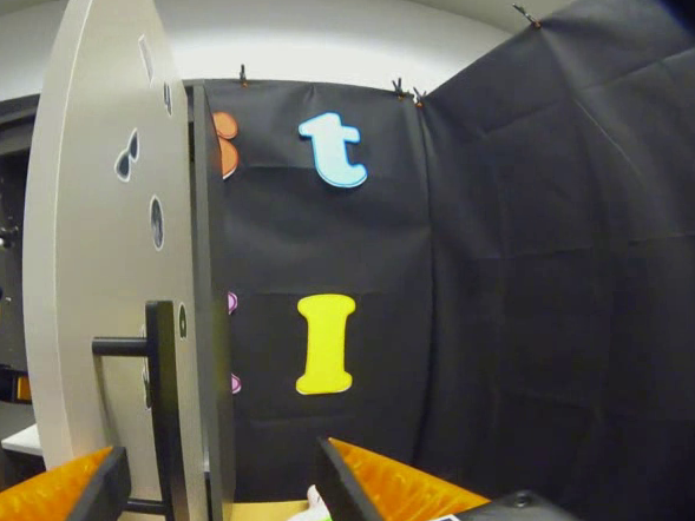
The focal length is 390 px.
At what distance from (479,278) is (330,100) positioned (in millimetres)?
756

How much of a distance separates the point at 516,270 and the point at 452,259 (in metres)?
0.264

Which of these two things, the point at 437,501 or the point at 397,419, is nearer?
the point at 437,501

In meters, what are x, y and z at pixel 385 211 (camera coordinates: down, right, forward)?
(-0.166, 0.121, 1.145)

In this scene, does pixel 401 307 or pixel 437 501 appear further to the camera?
pixel 401 307

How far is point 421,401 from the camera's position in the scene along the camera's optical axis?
112.0 centimetres

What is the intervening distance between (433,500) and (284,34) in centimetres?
147.2

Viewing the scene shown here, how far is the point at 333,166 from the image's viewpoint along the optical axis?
3.603 ft

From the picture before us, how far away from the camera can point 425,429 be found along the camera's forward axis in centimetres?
109.7

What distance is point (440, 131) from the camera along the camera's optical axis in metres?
1.131

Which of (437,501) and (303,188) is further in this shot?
(303,188)

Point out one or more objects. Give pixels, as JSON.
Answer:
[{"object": "handle", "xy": [163, 421]}, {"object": "cabinet door", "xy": [112, 315]}]

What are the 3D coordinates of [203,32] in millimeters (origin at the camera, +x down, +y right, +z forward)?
(-931, -415, 1041)

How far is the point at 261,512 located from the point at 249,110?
1.182 metres

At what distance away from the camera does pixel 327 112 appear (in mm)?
1126

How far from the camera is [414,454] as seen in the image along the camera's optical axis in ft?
3.641

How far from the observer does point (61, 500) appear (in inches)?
2.73

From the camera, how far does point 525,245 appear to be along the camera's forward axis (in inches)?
32.39
